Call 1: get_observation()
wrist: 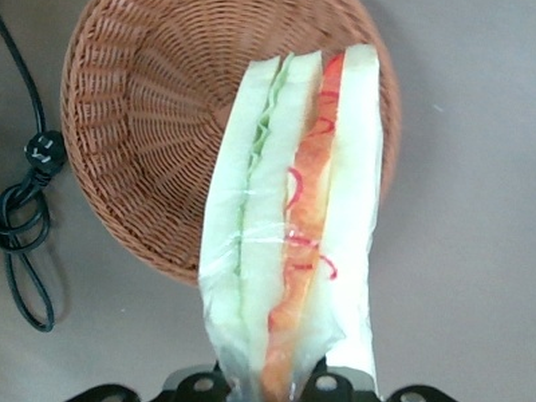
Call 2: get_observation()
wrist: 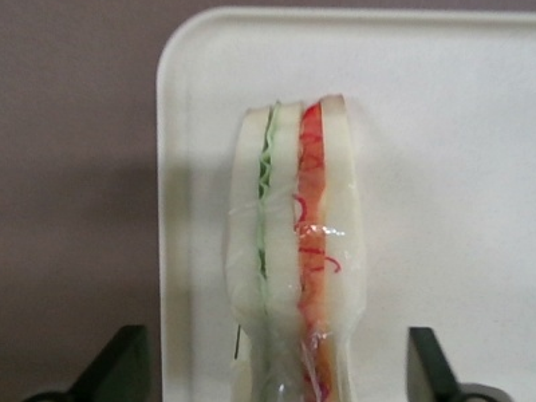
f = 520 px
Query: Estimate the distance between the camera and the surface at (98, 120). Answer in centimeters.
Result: 26.3
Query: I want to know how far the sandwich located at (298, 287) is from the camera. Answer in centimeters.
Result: 18.2
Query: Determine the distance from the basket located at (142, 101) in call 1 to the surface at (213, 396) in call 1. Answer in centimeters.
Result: 40.6
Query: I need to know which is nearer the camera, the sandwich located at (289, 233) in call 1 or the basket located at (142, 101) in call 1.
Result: sandwich
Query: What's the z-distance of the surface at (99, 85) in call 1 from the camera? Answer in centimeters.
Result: 47.1
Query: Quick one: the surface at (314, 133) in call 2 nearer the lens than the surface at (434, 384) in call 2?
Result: nope
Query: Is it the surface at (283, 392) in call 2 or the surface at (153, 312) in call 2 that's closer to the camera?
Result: surface at (283, 392) in call 2
